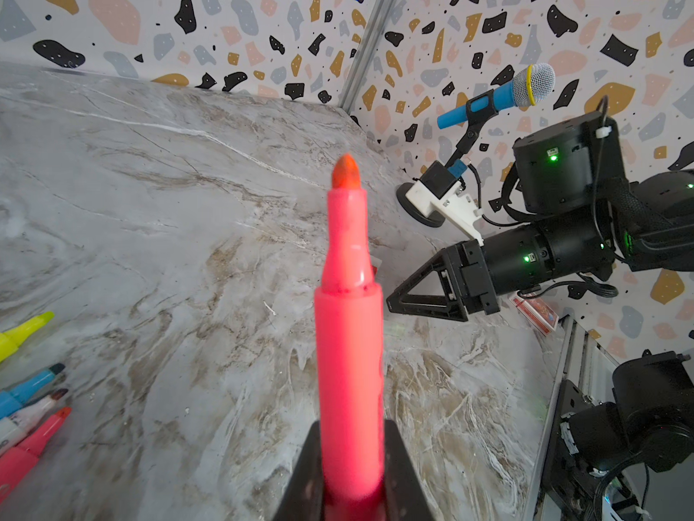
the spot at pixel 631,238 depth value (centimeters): 22.8
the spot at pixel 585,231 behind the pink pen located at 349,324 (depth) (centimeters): 19.0
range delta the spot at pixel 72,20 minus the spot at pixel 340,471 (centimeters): 34.1
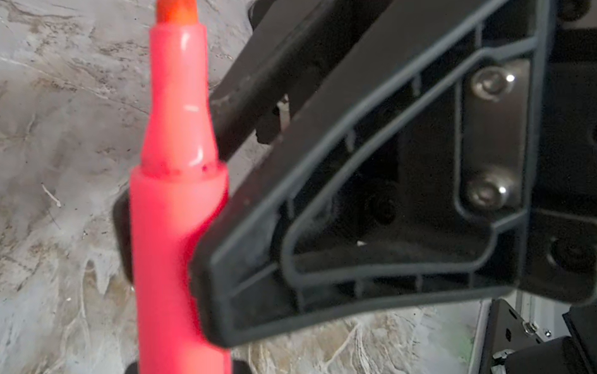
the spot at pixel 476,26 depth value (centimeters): 8.8
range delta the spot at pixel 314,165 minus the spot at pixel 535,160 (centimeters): -3.2
